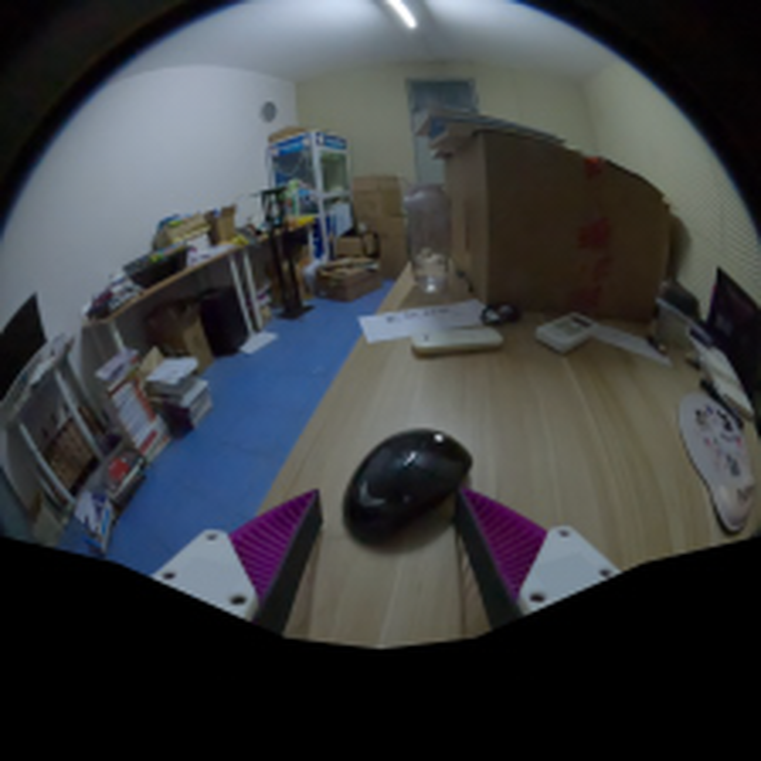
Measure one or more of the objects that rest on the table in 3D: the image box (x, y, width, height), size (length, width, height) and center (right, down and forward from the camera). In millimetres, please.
black computer mouse: [343, 428, 129, 116]; [100, 57, 30]; [17, 73, 205] mm

